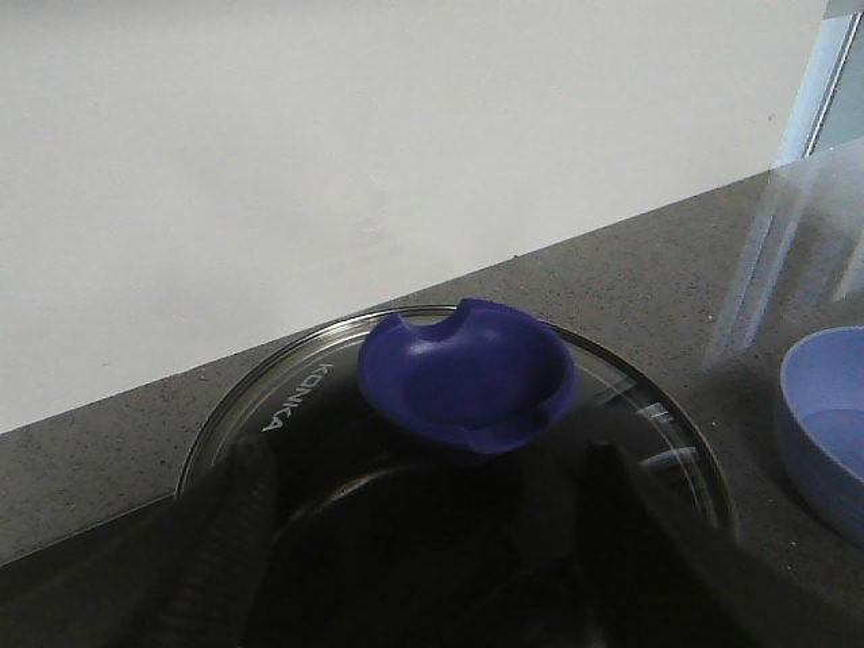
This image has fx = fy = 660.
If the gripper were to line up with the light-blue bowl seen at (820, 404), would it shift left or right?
right
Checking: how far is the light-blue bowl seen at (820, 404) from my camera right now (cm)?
~42.3 cm
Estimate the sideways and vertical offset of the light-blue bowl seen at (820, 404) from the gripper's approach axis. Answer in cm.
right: 24.8 cm and down: 13.9 cm
